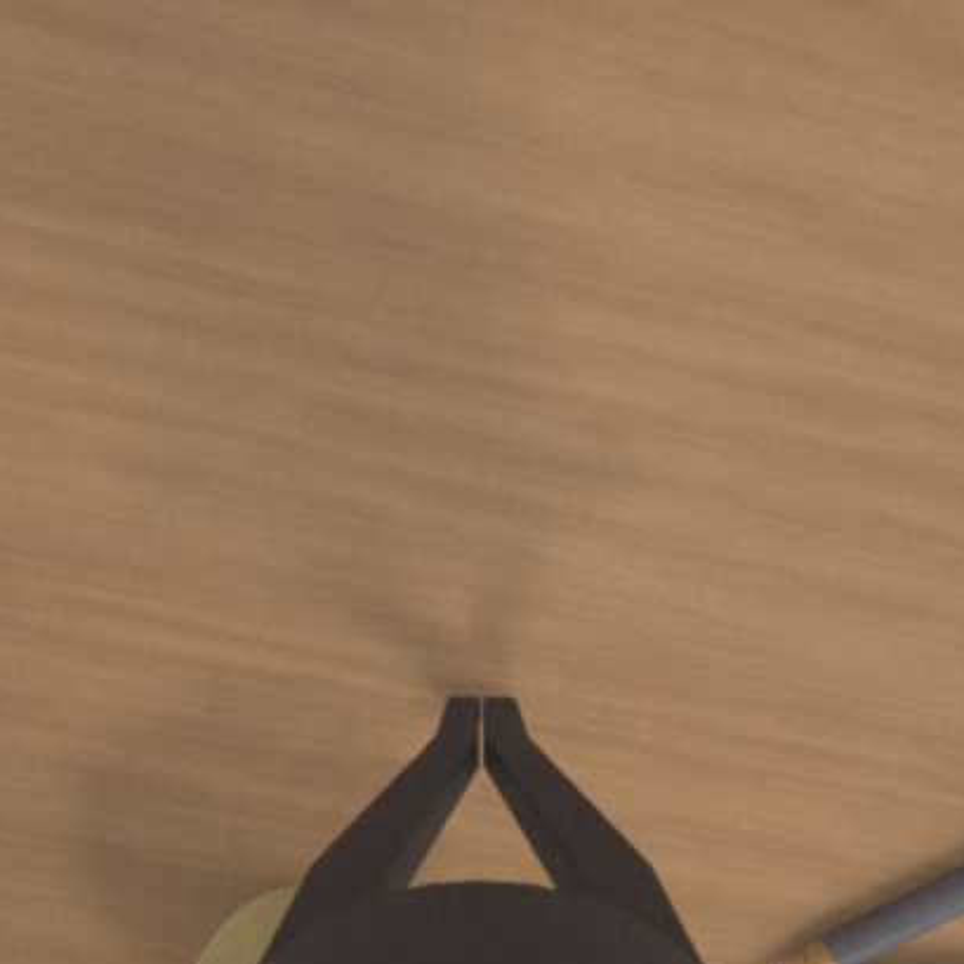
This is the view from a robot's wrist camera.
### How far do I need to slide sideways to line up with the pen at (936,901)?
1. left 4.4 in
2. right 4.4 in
2

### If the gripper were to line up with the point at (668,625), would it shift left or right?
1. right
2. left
1

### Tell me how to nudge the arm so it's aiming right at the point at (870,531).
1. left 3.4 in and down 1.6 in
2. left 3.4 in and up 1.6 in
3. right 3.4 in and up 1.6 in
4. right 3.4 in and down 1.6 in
3

